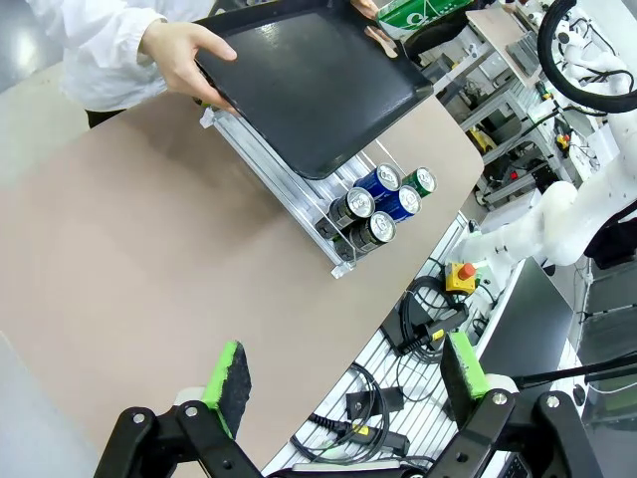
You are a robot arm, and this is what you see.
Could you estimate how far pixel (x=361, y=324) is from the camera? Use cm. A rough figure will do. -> About 64 cm
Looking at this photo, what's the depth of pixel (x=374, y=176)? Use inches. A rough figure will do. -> About 23 in
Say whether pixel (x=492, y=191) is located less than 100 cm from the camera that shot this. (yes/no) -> No
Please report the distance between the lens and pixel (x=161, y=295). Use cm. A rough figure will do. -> About 49 cm
